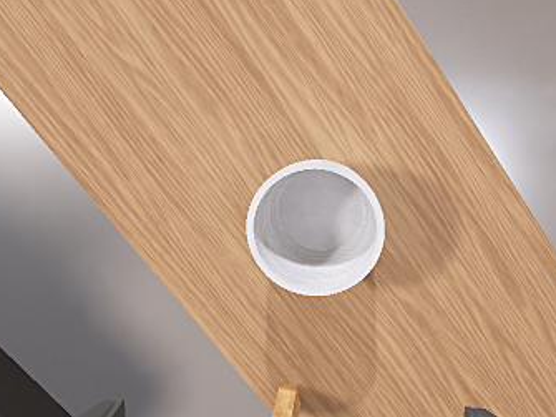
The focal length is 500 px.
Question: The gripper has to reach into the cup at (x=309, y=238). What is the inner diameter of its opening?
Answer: 3.0 inches

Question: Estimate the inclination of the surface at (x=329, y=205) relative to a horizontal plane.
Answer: 0 deg

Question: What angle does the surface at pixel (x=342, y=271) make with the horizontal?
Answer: 84 deg

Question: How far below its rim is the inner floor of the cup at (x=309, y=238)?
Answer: 2.3 inches

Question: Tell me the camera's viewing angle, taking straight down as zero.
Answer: 15 deg

